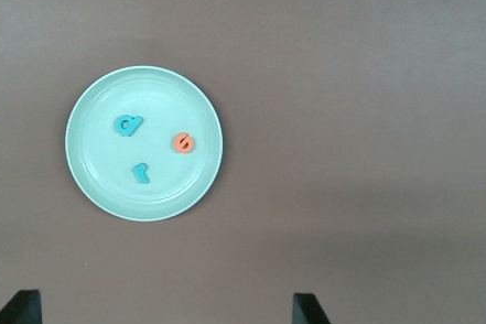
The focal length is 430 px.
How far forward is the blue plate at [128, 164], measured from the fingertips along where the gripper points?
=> approx. 40.0 centimetres
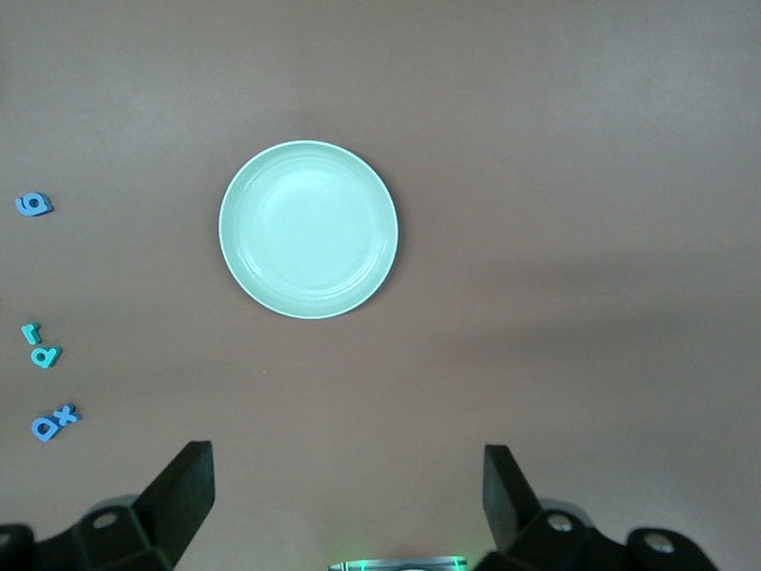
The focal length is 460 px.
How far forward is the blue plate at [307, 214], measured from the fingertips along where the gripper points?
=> approx. 37.6 centimetres
